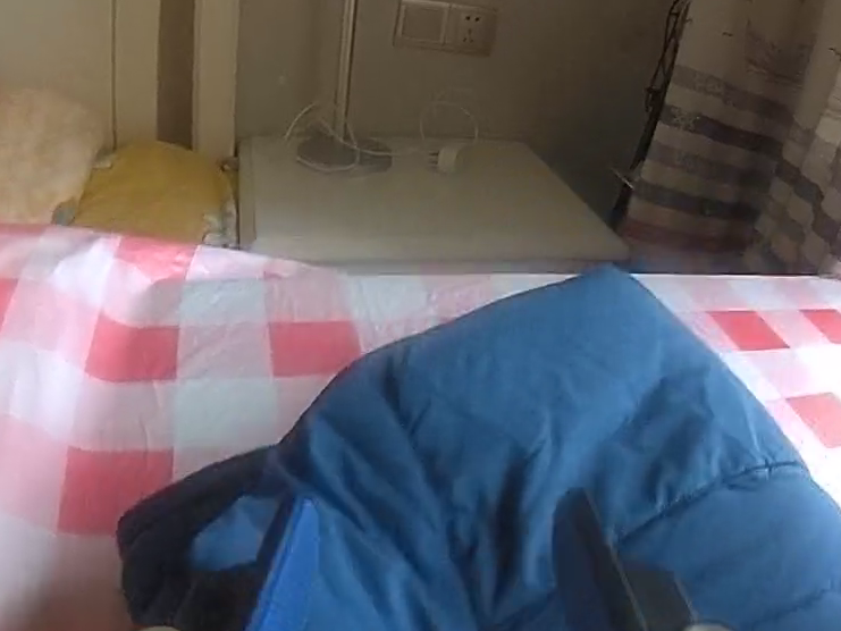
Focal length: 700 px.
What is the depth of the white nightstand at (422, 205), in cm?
103.3
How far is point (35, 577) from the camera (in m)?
0.256
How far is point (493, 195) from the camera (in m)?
1.025
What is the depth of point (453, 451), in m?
0.214
